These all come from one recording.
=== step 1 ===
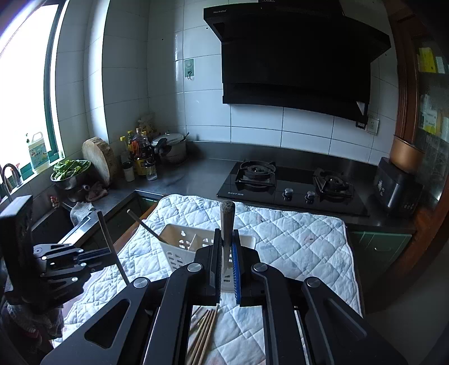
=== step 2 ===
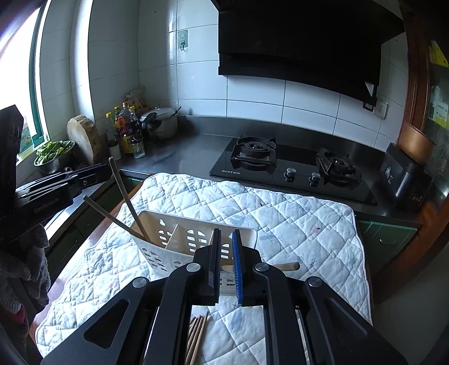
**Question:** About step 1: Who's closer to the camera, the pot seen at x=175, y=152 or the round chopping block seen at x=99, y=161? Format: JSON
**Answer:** {"estimate": "round chopping block"}

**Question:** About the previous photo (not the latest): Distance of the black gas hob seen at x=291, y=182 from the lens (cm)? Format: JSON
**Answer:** {"estimate_cm": 86.3}

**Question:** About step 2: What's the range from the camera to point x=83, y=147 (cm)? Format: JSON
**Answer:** {"estimate_cm": 64.1}

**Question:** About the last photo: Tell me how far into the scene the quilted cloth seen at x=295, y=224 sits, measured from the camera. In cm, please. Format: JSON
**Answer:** {"estimate_cm": 43.3}

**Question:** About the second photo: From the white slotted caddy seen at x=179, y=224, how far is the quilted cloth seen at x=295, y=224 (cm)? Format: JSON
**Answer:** {"estimate_cm": 31.0}

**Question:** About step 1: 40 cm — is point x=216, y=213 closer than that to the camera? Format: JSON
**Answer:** {"estimate": false}

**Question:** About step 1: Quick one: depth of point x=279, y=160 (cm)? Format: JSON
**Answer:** {"estimate_cm": 104.8}

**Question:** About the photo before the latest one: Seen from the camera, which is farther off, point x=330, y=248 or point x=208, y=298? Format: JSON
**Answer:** {"estimate": "point x=330, y=248"}

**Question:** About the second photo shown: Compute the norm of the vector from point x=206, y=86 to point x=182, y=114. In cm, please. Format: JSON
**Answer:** {"estimate_cm": 25.0}

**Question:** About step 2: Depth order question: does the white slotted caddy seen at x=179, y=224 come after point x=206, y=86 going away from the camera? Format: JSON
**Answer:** {"estimate": false}

